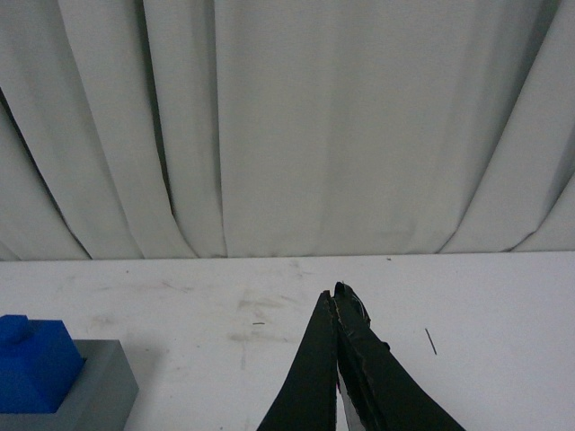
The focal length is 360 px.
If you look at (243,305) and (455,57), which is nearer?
(455,57)

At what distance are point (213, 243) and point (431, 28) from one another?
1.269 ft

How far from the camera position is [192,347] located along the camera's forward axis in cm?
42.3

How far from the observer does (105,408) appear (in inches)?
12.18

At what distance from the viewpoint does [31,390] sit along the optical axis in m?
0.256

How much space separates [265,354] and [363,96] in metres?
0.313

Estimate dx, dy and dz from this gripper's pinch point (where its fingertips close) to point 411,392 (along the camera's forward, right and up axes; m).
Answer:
(-0.036, 0.014, -0.009)

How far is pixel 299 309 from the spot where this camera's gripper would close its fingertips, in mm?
385

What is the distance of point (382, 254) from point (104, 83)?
0.436 meters

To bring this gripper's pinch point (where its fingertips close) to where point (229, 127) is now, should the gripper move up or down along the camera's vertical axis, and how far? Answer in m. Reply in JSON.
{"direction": "up", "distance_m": 0.127}

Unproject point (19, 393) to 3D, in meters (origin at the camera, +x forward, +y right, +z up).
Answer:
(0.259, -0.196, -0.127)

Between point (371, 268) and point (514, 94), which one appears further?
point (371, 268)

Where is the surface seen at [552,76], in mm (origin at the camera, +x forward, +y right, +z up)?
(378, 282, 153)

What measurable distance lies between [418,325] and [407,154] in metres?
0.214

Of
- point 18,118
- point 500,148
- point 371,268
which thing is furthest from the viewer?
point 371,268

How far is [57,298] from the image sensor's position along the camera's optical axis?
0.492 meters

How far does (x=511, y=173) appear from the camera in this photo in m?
0.455

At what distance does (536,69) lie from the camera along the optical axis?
37.1 cm

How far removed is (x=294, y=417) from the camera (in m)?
0.060

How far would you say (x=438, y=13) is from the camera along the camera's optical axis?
0.344m

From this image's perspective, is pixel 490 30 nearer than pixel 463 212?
Yes

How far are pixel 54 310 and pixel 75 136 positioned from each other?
235 millimetres

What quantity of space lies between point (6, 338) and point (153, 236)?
10.81 inches

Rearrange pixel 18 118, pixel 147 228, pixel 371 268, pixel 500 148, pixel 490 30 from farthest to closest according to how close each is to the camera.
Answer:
1. pixel 371 268
2. pixel 147 228
3. pixel 500 148
4. pixel 18 118
5. pixel 490 30

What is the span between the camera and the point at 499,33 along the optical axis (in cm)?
36.3

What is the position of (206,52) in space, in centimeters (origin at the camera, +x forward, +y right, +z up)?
(35.8, -8.3, 16.9)

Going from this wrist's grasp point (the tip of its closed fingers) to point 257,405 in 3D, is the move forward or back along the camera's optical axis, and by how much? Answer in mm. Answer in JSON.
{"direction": "forward", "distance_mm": 261}
